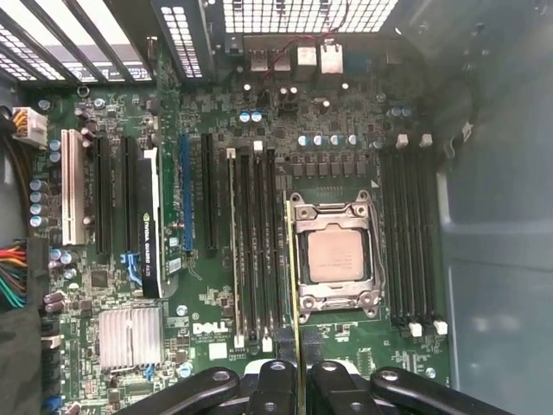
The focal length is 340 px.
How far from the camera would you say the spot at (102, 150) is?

approximately 25.8 cm

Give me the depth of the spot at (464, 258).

approximately 25.6 cm

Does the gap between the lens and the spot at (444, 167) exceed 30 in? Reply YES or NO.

NO

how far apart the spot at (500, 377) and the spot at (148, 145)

approximately 30.1 cm

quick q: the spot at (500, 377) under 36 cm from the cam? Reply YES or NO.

YES

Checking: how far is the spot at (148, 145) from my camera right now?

approximately 26.9 cm

